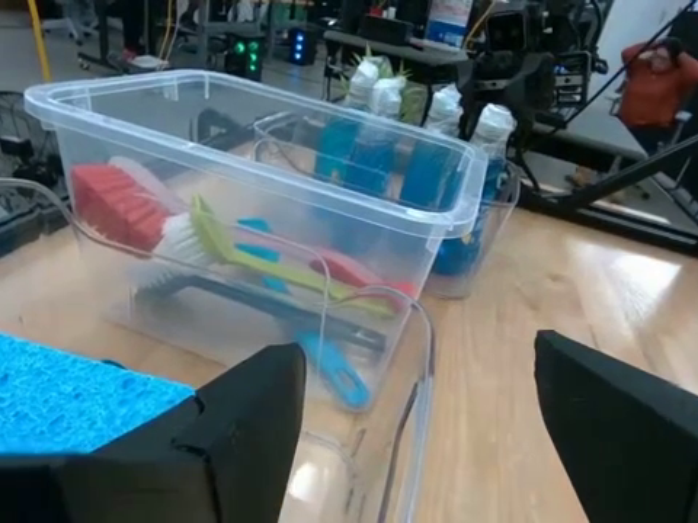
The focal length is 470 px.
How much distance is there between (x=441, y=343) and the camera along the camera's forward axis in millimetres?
386

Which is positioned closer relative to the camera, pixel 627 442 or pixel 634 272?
pixel 627 442

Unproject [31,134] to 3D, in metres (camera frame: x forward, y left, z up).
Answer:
(1.628, 1.071, 0.429)

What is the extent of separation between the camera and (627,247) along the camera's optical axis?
67.0 centimetres

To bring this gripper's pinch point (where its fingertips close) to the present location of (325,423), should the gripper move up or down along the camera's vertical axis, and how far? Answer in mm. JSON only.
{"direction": "down", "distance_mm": 80}

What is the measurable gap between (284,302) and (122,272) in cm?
11.4

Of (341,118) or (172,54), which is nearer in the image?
(341,118)

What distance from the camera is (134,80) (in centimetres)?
34.0

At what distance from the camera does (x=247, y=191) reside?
242 mm

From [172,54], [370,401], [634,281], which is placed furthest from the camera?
[172,54]

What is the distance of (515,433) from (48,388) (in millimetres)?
271

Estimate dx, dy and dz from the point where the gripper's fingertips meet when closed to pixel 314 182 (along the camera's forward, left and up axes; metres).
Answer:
(0.120, 0.031, 0.058)

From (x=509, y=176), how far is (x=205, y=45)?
15.890 ft

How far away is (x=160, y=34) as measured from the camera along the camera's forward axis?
15.318ft

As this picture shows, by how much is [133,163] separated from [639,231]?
0.71 metres

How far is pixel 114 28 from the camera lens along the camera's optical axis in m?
4.74

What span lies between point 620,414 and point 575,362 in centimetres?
1.4

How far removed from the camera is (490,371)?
365 mm

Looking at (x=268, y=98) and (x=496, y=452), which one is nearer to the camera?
(x=496, y=452)

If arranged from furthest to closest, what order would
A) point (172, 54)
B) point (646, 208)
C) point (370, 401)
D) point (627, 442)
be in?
point (172, 54)
point (646, 208)
point (370, 401)
point (627, 442)

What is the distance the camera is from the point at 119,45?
15.619 ft

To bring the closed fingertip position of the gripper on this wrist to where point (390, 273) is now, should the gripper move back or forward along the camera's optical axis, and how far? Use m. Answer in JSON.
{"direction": "forward", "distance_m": 0.134}

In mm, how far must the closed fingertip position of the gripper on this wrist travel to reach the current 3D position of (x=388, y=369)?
244

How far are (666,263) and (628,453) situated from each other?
70.2 cm

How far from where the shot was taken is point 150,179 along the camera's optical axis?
26.2cm

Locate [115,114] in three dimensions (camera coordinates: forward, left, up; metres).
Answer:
(0.326, 0.158, 0.100)

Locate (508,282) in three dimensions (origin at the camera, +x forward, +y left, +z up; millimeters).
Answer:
(503, -173, -23)
